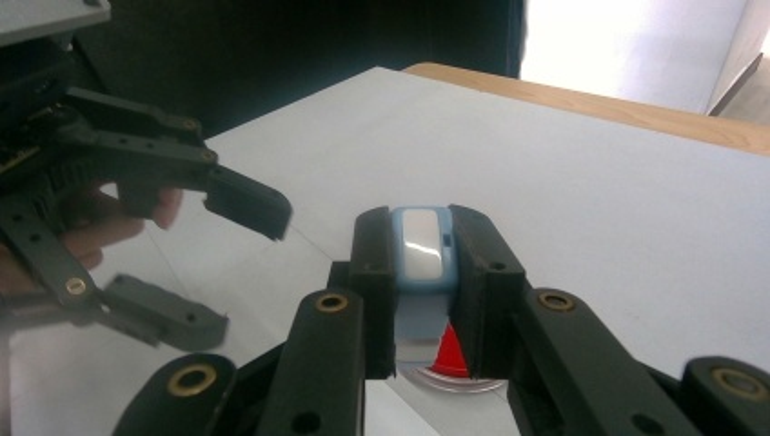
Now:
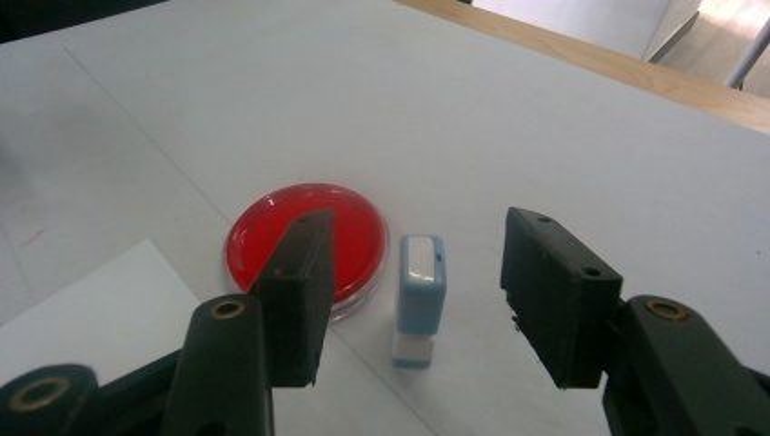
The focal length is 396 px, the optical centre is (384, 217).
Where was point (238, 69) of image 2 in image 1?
[353, 162]
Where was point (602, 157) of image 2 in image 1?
[716, 220]
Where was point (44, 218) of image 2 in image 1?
[226, 301]
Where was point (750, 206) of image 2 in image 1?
out of view
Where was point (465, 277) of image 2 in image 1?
hidden
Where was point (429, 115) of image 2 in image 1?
[534, 191]
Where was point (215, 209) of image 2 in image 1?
hidden
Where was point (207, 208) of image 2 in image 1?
hidden
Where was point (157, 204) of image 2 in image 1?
[313, 285]
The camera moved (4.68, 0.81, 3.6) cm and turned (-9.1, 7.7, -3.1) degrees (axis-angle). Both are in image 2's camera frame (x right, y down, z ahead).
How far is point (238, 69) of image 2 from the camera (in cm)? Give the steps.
In image 1: (353, 162)
Lens distortion: small
With the camera's turn undone = (353, 162) rotated by (9.1, -7.7, 3.1) degrees = (301, 91)
Disparity in x = 301 - 238 = 63 px
Pixels from centre = 301 - 384 = -83 px
Depth = (focal length · move right - pixels from centre · move ahead) / disparity = (396 · 4.68 - (-83) · 3.6) / 63 = (1853.28 - (-298.8)) / 63 = 2152.08 / 63 = 34.2 cm
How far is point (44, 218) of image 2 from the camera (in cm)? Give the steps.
In image 1: (226, 301)
Lens distortion: small
With the camera's turn undone = (226, 301) rotated by (9.1, -7.7, 3.1) degrees = (161, 230)
Disparity in x = 161 - 44 = 117 px
Pixels from centre = 161 - 384 = -223 px
Depth = (focal length · move right - pixels from centre · move ahead) / disparity = (396 · 4.68 - (-223) · 3.6) / 117 = (1853.28 - (-802.8)) / 117 = 2656.08 / 117 = 22.7 cm
